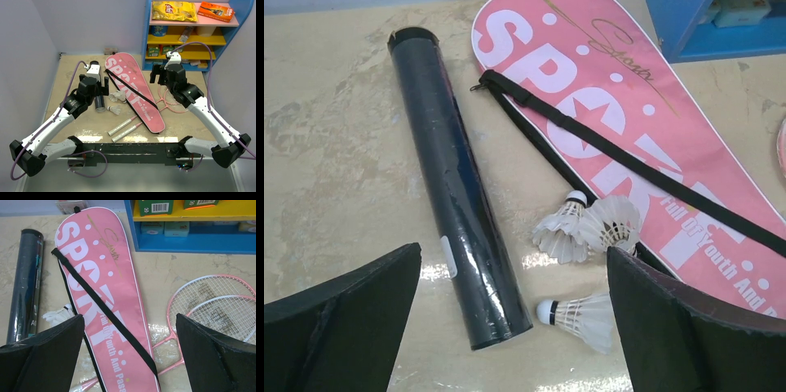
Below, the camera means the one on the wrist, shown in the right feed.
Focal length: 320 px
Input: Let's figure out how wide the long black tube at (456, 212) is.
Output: 5.8 cm
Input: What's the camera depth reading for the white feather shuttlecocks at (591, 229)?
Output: 33.7 cm
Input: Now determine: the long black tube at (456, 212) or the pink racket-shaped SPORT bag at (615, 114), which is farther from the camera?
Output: The pink racket-shaped SPORT bag
